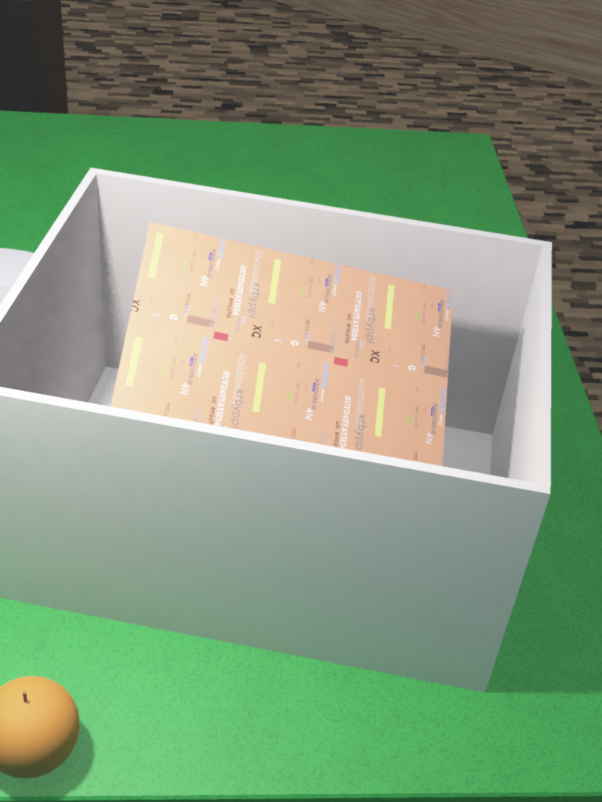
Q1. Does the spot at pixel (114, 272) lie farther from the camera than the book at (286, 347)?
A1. yes

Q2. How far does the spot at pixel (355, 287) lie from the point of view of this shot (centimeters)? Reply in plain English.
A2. About 84 cm from the camera.

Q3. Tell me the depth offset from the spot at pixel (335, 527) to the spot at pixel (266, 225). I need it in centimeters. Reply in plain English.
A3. The gap is 20 cm.

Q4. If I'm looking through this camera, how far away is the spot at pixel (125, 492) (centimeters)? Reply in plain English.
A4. That's 76 cm.

